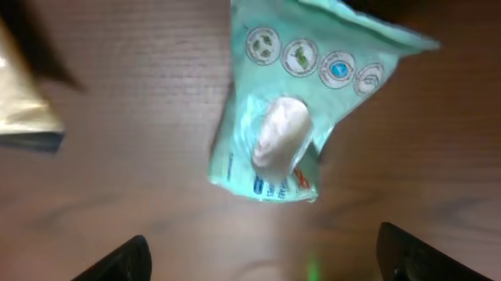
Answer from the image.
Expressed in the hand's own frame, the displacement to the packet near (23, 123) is 114 millimeters to the left, 28 millimeters up and 54 millimeters forward.
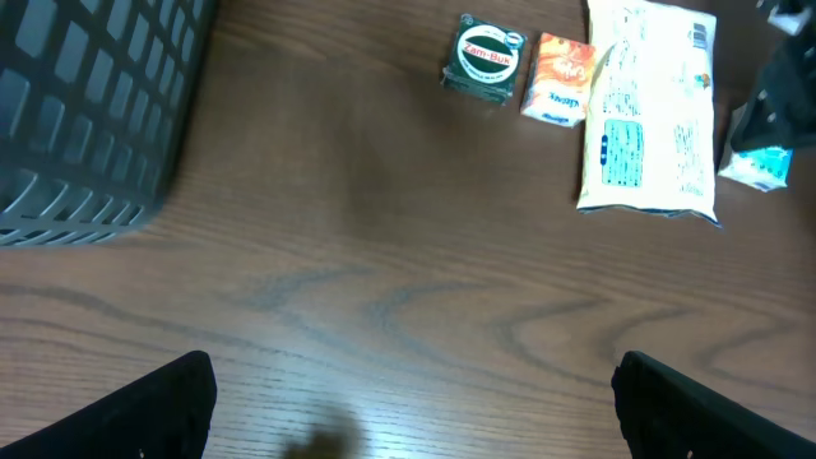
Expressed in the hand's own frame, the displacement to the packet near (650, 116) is 211 millimeters to the right, 3 millimeters up and 300 millimeters forward.
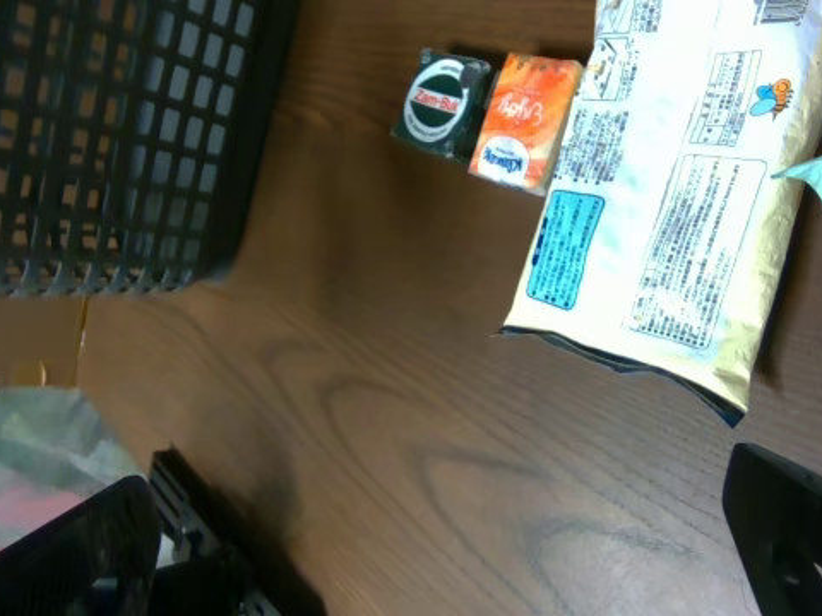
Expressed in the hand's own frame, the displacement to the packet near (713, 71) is 126 millimeters to the right, 64 millimeters up and 193 millimeters forward.
